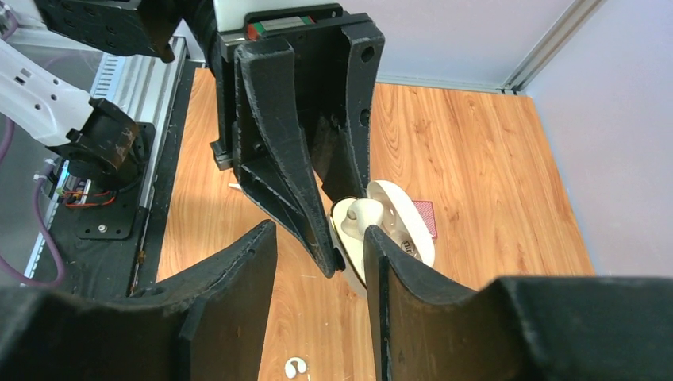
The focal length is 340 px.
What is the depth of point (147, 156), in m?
0.536
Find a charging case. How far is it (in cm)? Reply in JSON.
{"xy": [405, 228], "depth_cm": 15.8}
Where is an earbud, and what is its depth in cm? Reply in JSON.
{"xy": [365, 210], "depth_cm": 16.4}
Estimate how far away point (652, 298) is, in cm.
3.3
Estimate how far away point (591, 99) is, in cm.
60.5
